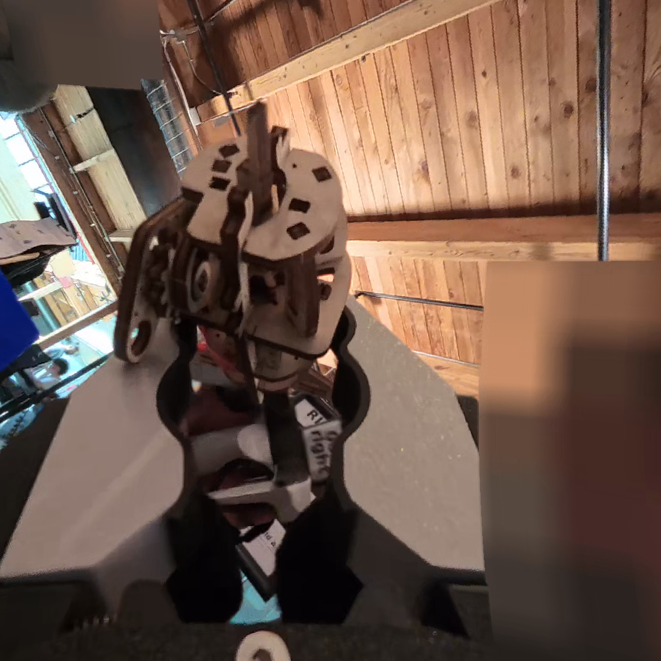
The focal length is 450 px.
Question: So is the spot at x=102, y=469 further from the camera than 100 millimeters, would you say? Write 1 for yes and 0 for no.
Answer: 0

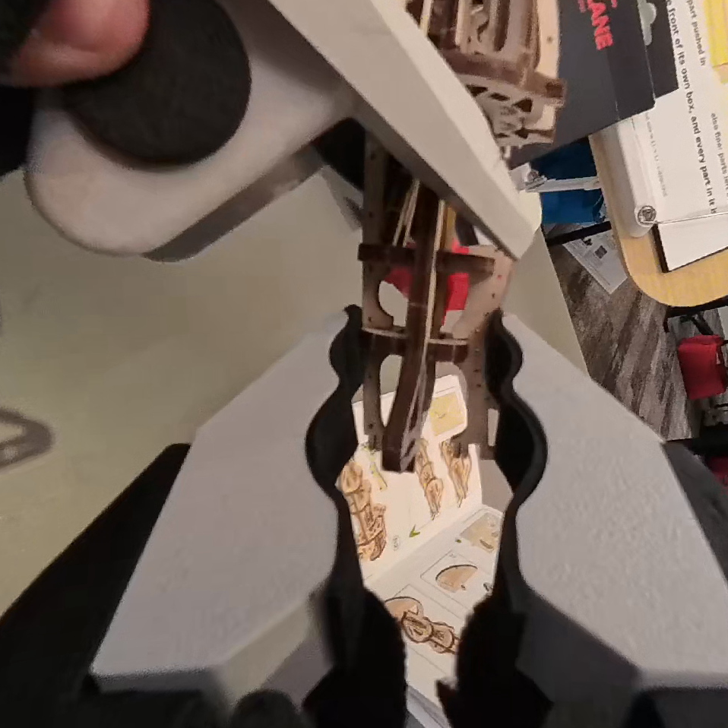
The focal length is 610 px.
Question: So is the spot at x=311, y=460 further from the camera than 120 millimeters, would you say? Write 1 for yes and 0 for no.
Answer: 0

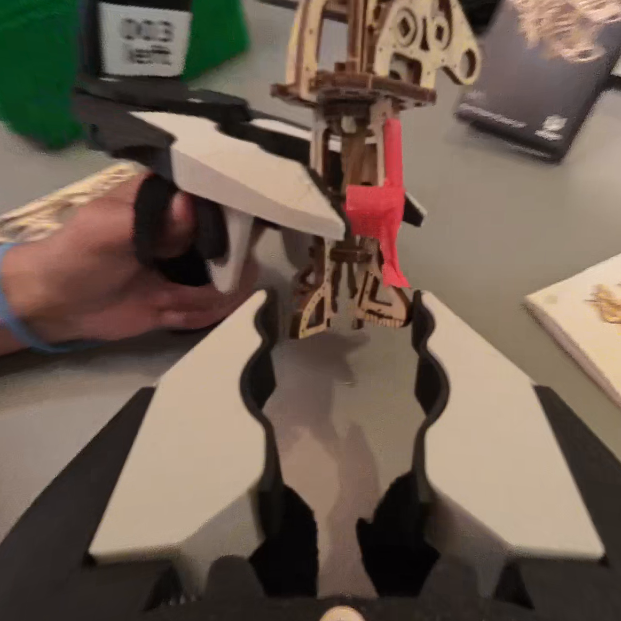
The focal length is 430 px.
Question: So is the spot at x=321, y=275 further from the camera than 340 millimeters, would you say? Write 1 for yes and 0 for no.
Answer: 0

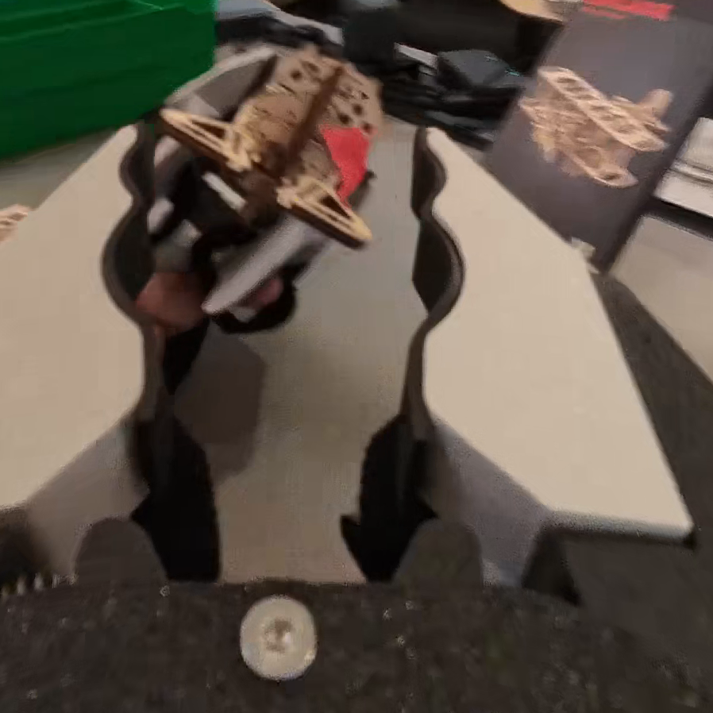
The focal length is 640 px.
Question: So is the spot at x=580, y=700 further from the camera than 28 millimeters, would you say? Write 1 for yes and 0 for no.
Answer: 1

